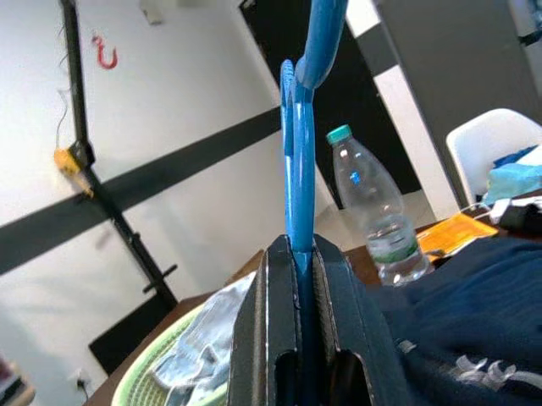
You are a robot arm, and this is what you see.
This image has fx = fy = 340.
Question: How much depth separates the blue bar @ x=298, y=169 from point x=363, y=176 in inches? Round it. Leave out the unit.
Answer: 16

Question: Depth check: which is nearer the camera, point x=503, y=189 or point x=333, y=246?
Answer: point x=333, y=246

